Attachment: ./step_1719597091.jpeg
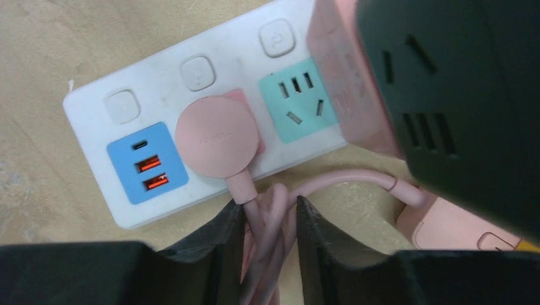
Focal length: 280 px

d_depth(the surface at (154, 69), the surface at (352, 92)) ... 4.3 centimeters
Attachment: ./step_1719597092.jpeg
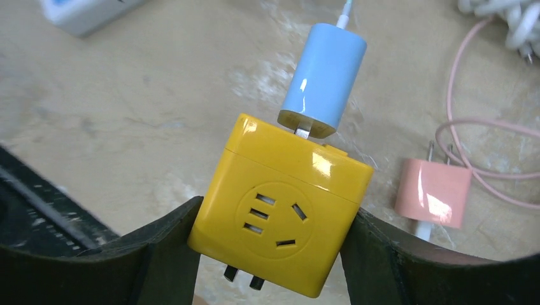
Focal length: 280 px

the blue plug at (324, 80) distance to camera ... 11.7 centimeters
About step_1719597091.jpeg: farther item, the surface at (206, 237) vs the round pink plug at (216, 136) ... The round pink plug at (216, 136)
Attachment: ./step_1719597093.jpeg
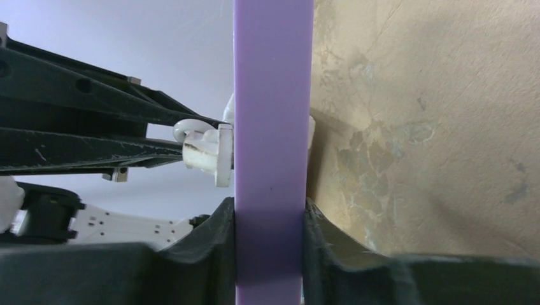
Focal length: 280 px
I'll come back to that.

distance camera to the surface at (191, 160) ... 14.0 centimeters
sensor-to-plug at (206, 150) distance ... 13.8 centimeters
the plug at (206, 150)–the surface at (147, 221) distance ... 43.9 centimeters
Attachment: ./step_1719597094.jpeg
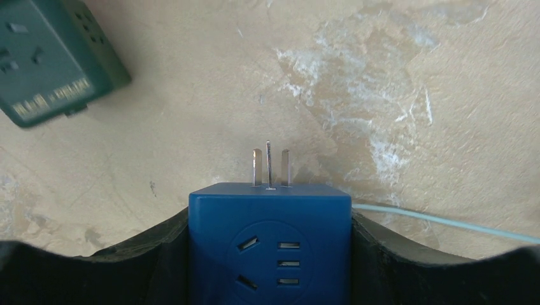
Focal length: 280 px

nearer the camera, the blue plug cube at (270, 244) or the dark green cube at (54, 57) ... The blue plug cube
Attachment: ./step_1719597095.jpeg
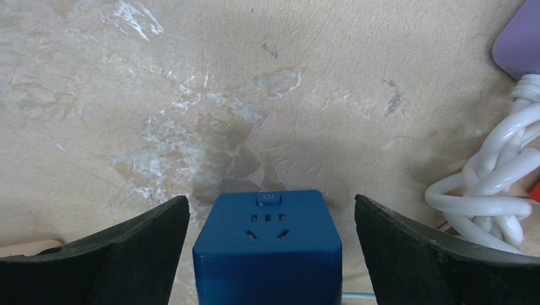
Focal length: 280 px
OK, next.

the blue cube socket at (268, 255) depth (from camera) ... 10.3 centimeters
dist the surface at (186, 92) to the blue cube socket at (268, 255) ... 9.3 centimeters
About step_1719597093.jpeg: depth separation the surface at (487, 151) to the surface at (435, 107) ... 3.2 centimeters
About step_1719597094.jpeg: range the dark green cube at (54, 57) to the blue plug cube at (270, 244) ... 14.7 centimeters
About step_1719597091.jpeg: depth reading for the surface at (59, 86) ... 16.9 centimeters
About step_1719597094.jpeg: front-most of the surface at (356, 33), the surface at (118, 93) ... The surface at (356, 33)
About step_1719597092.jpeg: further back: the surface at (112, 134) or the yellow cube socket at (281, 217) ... The surface at (112, 134)
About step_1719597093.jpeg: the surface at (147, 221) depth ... 50.9 centimeters
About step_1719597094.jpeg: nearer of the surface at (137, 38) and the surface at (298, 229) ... The surface at (298, 229)
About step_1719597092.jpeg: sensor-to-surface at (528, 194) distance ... 20.1 centimeters
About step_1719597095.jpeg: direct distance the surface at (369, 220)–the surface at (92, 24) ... 16.5 centimeters
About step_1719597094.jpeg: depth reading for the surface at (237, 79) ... 18.3 centimeters
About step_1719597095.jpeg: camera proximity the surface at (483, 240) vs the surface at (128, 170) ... The surface at (483, 240)
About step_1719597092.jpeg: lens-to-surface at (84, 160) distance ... 27.2 centimeters
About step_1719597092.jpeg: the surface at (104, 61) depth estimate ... 27.1 centimeters
